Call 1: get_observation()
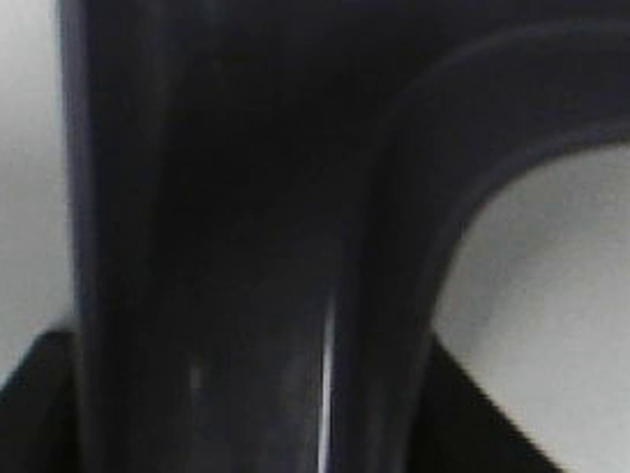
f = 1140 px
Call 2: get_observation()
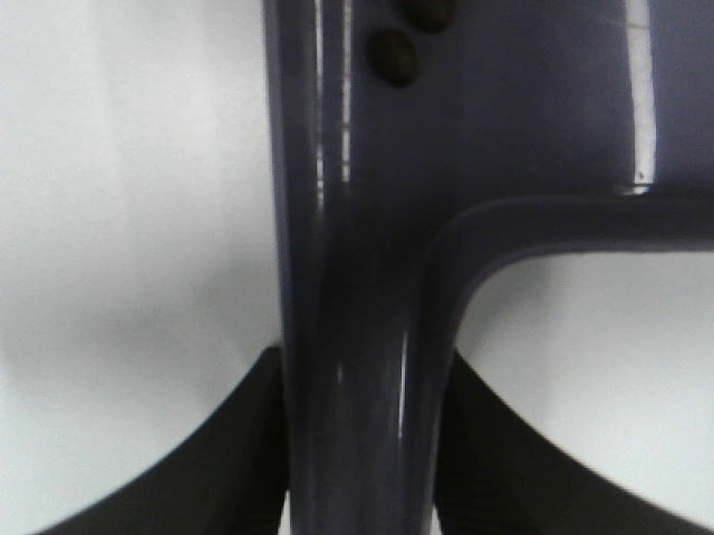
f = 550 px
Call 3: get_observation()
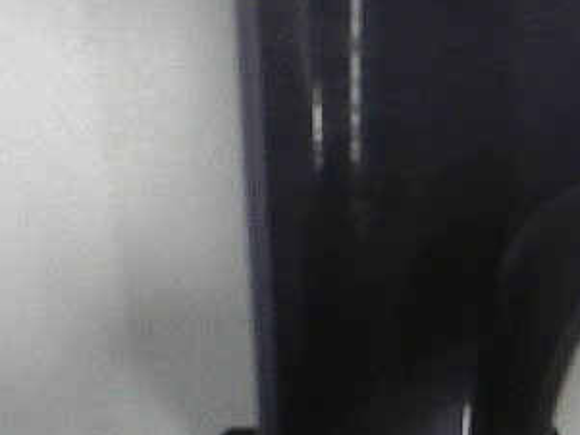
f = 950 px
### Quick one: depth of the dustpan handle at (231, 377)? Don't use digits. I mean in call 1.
twelve centimetres

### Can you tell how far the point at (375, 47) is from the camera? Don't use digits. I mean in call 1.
eleven centimetres

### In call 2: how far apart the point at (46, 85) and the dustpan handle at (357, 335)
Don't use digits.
eight centimetres

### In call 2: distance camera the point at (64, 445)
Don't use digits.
thirteen centimetres

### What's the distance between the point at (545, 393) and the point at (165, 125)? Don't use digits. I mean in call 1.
six centimetres

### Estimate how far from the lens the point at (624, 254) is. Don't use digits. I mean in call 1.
fourteen centimetres

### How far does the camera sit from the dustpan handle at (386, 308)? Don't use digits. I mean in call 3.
twelve centimetres

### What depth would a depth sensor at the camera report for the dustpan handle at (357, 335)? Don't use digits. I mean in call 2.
twelve centimetres

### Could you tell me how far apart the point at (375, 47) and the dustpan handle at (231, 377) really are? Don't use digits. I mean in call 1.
four centimetres

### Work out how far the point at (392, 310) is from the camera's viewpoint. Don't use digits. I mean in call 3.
twelve centimetres

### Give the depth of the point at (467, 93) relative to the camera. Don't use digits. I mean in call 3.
eleven centimetres

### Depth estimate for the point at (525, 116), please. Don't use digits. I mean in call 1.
twelve centimetres

